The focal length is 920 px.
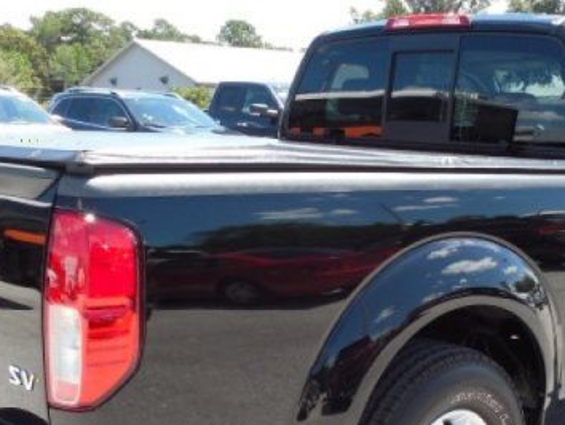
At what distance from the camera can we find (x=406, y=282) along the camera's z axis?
2645 mm

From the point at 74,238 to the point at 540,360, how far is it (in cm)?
178

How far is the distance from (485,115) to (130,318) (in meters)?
2.26

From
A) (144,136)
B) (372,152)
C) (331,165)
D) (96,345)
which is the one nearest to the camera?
(96,345)

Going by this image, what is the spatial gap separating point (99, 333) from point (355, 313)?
0.75 m

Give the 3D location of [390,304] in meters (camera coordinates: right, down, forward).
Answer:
(0.31, 0.26, 2.60)

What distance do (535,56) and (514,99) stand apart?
194 millimetres

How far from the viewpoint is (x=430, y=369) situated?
8.96ft

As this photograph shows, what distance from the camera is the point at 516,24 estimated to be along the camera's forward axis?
151 inches

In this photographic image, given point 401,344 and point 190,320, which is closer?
point 190,320

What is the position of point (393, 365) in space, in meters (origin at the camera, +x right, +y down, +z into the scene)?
(0.34, 0.46, 2.73)

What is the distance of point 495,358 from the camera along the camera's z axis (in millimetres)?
3237

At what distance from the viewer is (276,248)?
2.36 m

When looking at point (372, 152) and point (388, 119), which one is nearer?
point (372, 152)

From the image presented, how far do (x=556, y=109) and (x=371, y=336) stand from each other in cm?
159

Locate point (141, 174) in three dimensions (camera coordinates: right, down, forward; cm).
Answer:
(-33, -9, 220)

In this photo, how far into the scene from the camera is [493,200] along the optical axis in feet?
9.74

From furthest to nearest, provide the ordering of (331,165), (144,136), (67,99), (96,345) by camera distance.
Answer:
(67,99) → (144,136) → (331,165) → (96,345)

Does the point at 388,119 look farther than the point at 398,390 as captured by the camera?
Yes

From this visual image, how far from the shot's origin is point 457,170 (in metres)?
2.90

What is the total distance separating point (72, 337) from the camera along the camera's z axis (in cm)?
212

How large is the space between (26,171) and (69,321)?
38 centimetres

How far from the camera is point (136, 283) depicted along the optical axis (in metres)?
2.13
